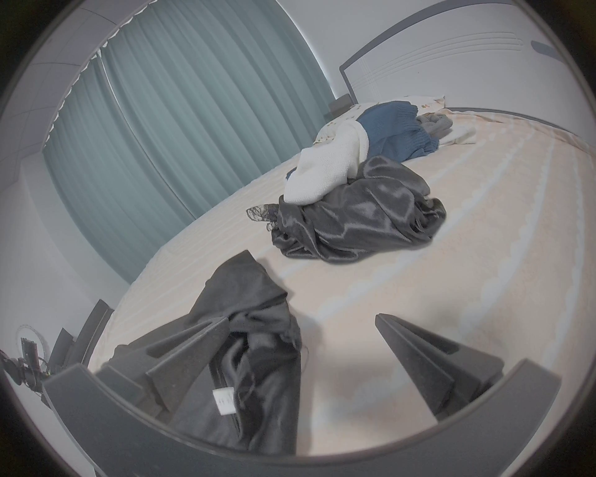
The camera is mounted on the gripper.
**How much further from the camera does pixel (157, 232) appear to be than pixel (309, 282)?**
123.2 centimetres

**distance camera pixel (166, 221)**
137.8 centimetres

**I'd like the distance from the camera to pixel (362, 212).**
14.9 centimetres

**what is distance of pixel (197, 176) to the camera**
125.6 centimetres

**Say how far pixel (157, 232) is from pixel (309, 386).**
201.8 centimetres

